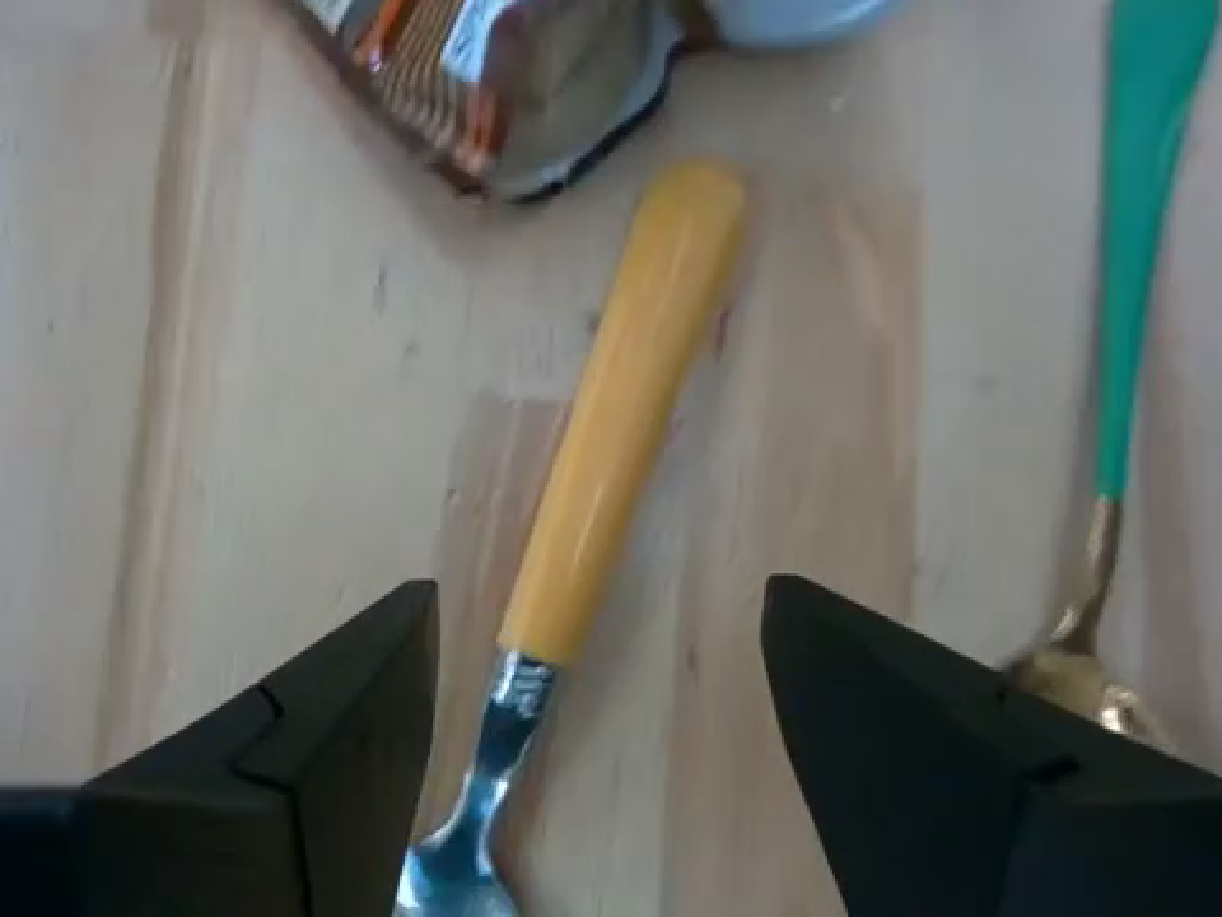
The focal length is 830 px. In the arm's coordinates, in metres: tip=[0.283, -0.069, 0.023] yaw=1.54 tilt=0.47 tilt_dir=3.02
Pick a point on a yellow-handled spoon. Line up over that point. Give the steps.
Yellow-handled spoon: pixel (596, 485)
Where the gripper would land: (582, 601)
Offset right in the picture ≈ 0.002 m
Offset up in the picture ≈ 0.020 m
Picture right, in the arm's axes = (cos(yaw), sin(yaw)) = (cos(1.54), sin(1.54)) = (0.031, 1.000)
Picture up, in the arm's axes = (-sin(yaw), cos(yaw)) = (-1.000, 0.031)
Move = offset right × picture right + offset up × picture up = 0.002 × (0.031, 1.000) + 0.020 × (-1.000, 0.031) = (-0.020, 0.003) m
Target = tip + move = (0.283, -0.069) + (-0.020, 0.003) = (0.263, -0.066) m
Length of the move = √((-0.020)² + 0.003²) = 0.02022 m
Lined up to begin with (within 0.02 m)? 0.02022 ≥ 0.02, so no
